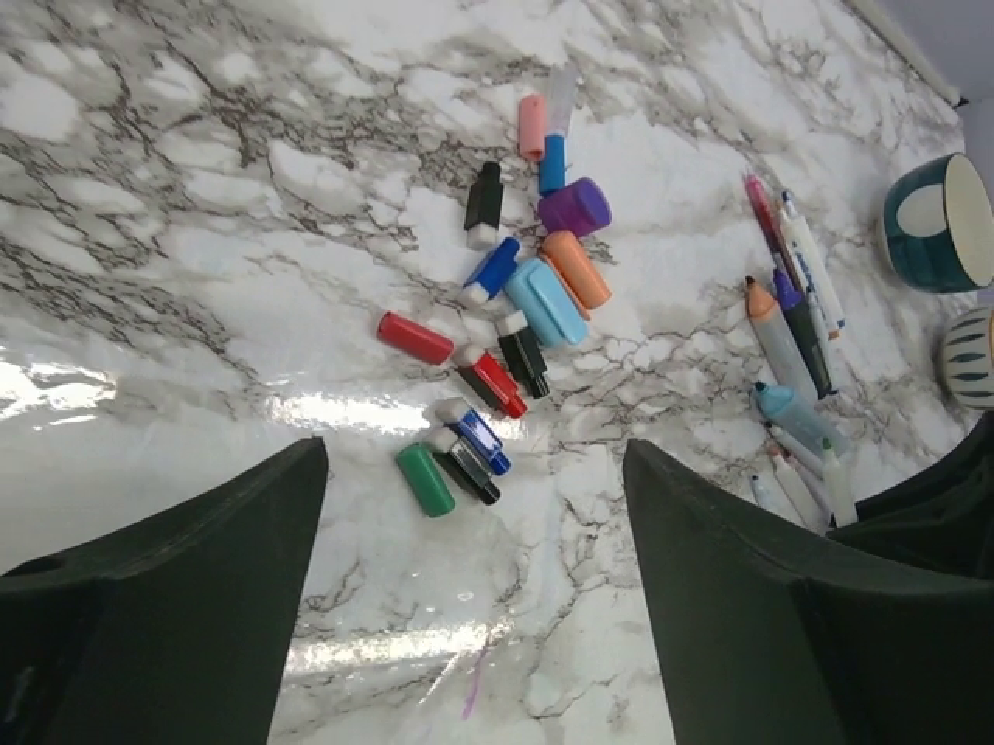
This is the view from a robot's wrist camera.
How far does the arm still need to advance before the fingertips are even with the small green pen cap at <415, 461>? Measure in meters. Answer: Estimated 0.051 meters.
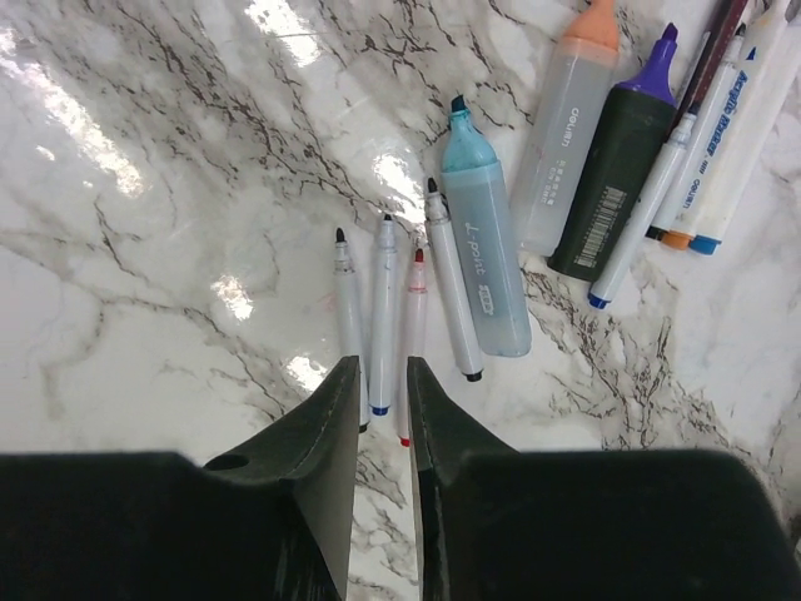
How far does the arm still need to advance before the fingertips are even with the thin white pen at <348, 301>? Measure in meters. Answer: Estimated 0.049 meters.
